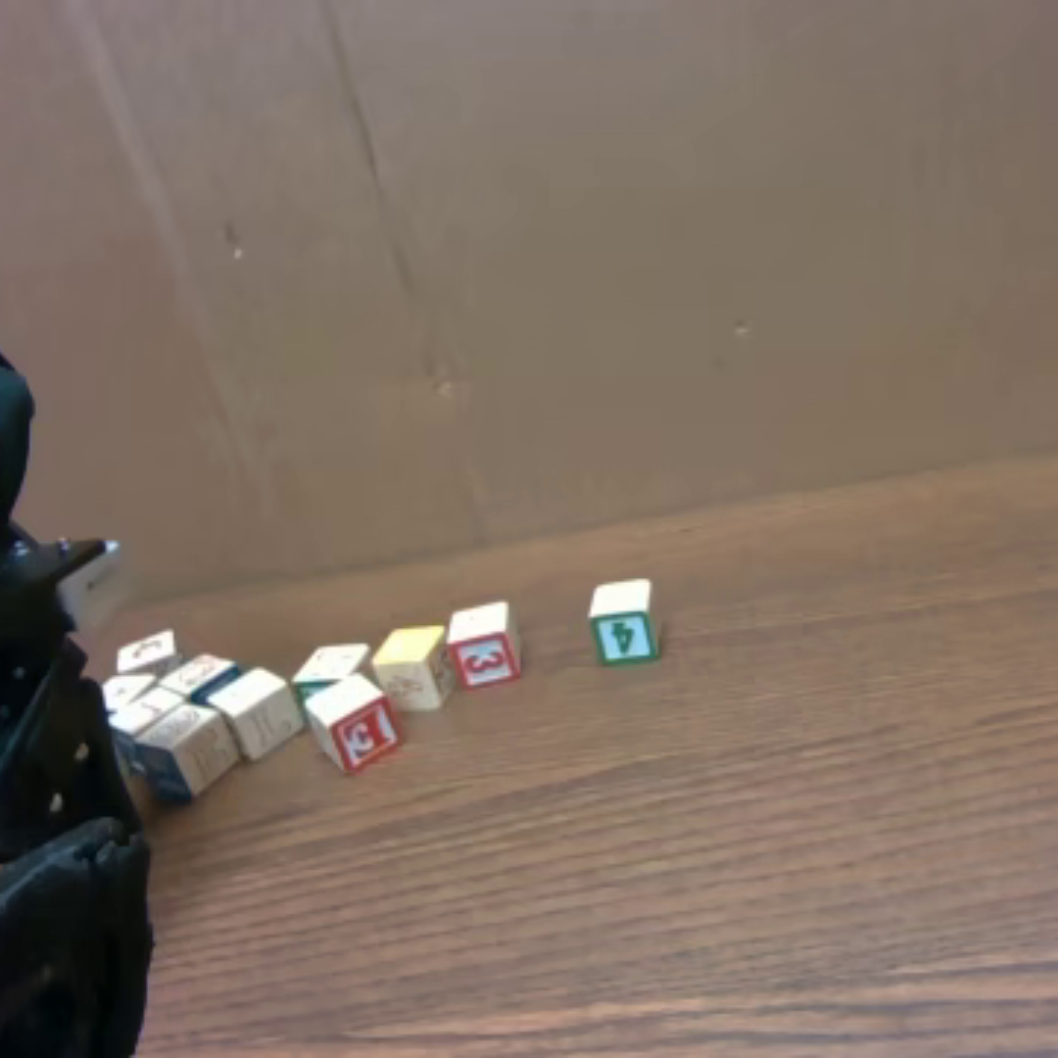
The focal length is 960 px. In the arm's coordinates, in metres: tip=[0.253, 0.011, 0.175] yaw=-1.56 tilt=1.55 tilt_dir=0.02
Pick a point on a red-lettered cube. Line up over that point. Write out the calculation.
Red-lettered cube: at (480, 633)
Where the gripper would land: below the image
Offset right in the image ≈ -0.123 m
Offset up in the image ≈ 0.337 m
Image right, in the arm's axes = (cos(yaw), sin(yaw)) = (cos(-1.56), sin(-1.56)) = (0.011, -1.000)
Image up, in the arm's axes = (-sin(yaw), cos(yaw)) = (1.000, 0.011)
Move = offset right · image right + offset up · image up = -0.123 · (0.011, -1.000) + 0.337 · (1.000, 0.011) = (0.336, 0.127) m
New position = tip + move = (0.253, 0.011) + (0.336, 0.127) = (0.589, 0.138) m
Distance to move = √(0.336² + 0.127²) = 0.359 m
Lined up before the move (within 0.02 m)? 0.359 ≥ 0.02, so no
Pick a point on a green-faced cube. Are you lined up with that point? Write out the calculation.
Green-faced cube: at (624, 633)
Where the gripper would land: below the image
Offset right in the image ≈ -0.052 m
Offset up in the image ≈ 0.336 m
Image right, in the arm's axes = (cos(yaw), sin(yaw)) = (cos(-1.56), sin(-1.56)) = (0.011, -1.000)
Image up, in the arm's axes = (-sin(yaw), cos(yaw)) = (1.000, 0.011)
Move = offset right · image right + offset up · image up = -0.052 · (0.011, -1.000) + 0.336 · (1.000, 0.011) = (0.335, 0.056) m
New position = tip + move = (0.253, 0.011) + (0.335, 0.056) = (0.588, 0.067) m
Distance to move = √(0.335² + 0.056²) = 0.340 m
Lined up (within 0.02 m)? 0.340 ≥ 0.02, so no
